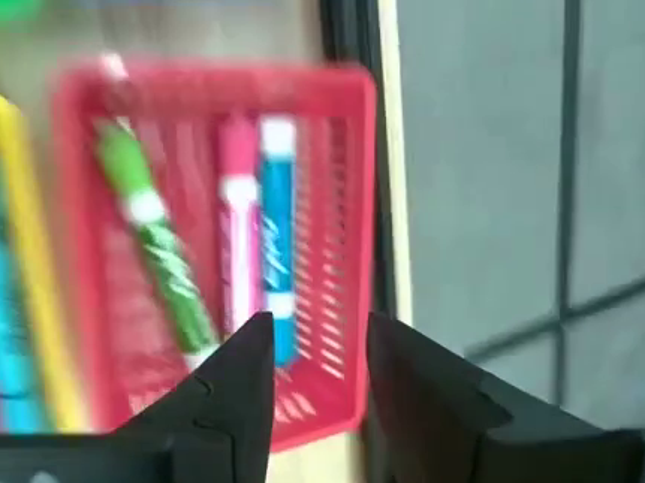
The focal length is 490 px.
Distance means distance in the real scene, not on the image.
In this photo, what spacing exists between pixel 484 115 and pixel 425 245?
0.41 metres

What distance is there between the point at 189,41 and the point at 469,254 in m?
1.41

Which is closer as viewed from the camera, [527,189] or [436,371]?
[436,371]

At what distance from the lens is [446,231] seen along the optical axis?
1.45 meters

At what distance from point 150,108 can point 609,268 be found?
2082 millimetres

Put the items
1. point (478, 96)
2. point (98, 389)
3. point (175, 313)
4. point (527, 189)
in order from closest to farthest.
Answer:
point (98, 389) → point (175, 313) → point (478, 96) → point (527, 189)

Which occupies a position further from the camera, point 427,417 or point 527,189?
point 527,189

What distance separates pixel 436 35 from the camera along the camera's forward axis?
129.7 centimetres

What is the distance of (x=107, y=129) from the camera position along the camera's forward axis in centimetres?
17.9

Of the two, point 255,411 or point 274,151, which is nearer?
point 255,411

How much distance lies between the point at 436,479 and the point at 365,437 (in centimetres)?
24.0

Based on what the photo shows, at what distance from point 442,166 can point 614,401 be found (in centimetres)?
150.6

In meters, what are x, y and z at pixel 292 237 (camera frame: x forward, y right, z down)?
(0.226, -0.015, -0.002)

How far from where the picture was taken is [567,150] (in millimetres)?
1652

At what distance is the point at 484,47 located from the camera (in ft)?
4.55

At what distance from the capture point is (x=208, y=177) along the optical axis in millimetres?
213

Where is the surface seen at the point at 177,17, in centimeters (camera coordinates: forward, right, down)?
(19.5, -6.0, -9.3)

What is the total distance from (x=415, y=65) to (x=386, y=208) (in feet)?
3.73

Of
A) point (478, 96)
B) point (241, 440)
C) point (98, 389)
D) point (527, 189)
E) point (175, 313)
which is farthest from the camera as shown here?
point (527, 189)

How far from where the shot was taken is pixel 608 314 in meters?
2.00

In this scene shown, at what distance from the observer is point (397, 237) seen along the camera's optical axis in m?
0.27

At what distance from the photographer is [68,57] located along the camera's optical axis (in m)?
0.18

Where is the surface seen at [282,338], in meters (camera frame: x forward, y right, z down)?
(0.234, -0.020, 0.047)
